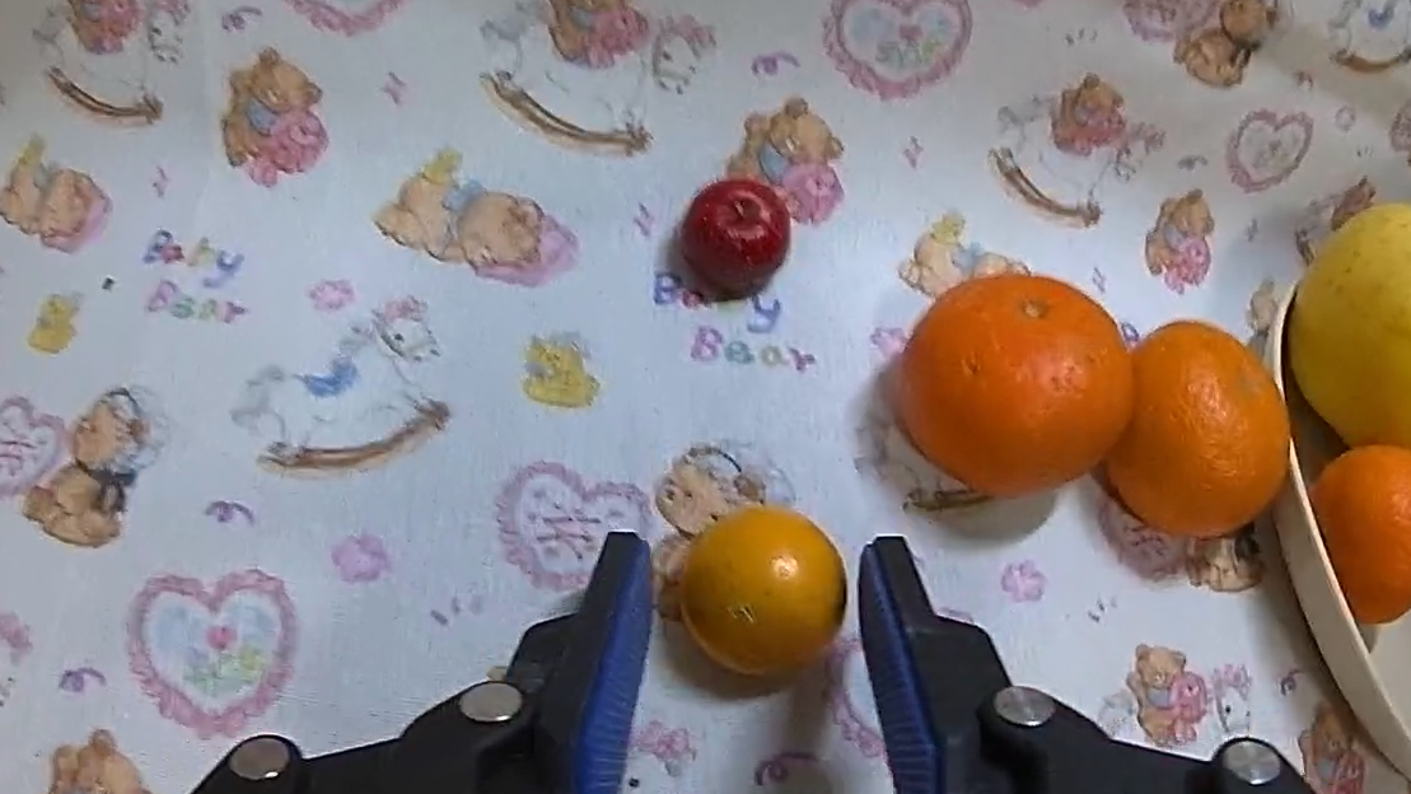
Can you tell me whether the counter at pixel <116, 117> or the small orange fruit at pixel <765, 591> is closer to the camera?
small orange fruit

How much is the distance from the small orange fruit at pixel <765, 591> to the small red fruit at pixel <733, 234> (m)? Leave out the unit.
0.085

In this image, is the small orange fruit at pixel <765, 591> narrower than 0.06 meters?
yes

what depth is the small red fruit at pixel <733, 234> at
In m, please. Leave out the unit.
0.173

